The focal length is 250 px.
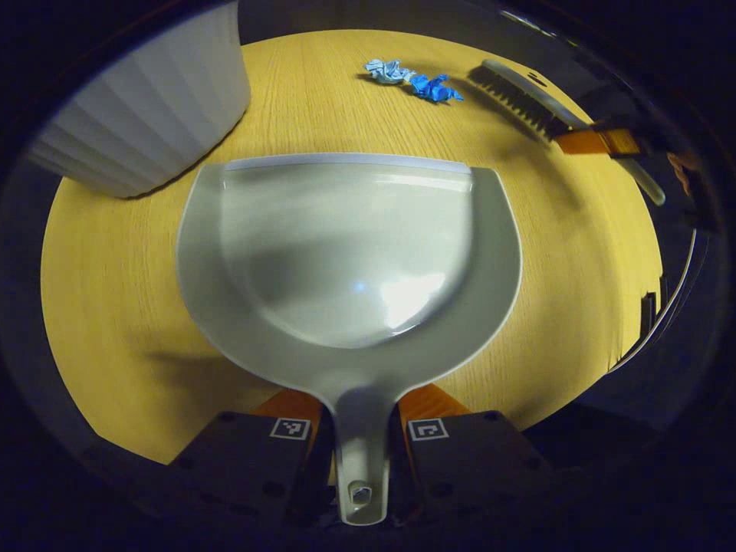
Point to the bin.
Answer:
(152,107)

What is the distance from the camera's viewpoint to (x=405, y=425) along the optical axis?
77 mm

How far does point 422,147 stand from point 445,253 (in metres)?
0.12

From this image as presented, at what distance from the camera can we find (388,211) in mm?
152

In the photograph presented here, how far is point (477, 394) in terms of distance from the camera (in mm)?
176

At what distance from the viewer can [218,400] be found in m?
0.15

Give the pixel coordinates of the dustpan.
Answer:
(352, 253)

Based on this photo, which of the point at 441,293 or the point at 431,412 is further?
the point at 441,293

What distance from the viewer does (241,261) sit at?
14.0 centimetres

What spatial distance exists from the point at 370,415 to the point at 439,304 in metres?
0.09

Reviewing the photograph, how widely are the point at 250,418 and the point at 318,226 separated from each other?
0.408ft

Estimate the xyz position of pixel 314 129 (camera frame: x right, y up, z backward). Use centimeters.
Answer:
(-4.6, 14.8, -17.9)

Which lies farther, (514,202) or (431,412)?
(514,202)

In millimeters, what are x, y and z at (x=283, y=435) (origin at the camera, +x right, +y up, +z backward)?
(-28, -61, -62)

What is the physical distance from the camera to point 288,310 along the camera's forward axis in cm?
14.2

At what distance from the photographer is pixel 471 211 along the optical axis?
6.26 inches

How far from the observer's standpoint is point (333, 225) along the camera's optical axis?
14.9 cm

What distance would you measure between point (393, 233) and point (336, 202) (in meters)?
0.04

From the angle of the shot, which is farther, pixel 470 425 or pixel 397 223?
pixel 397 223
